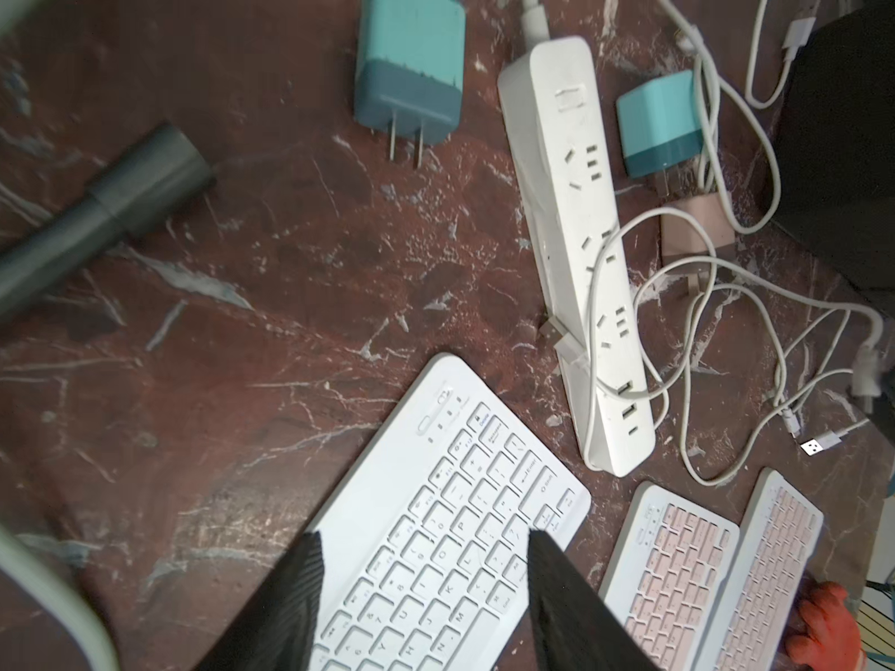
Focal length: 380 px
can u tell if the white keyboard @ [455, 481] is left or right of gripper Answer: right
can u tell if the power strip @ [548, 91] is left or right of gripper Answer: right
How far would my fingertips travel in a straight line to get to the teal cube-shaped USB charger @ [410, 52] in cm? Answer: 16.1
How much up or down, in tool terms, separates the jaws' aim from the power strip in cm? Positive means up. Answer: +10.3
Teleop check — nudging the hand 6.9cm forward, would it still be short of the power strip? Yes or no? Answer: Yes.
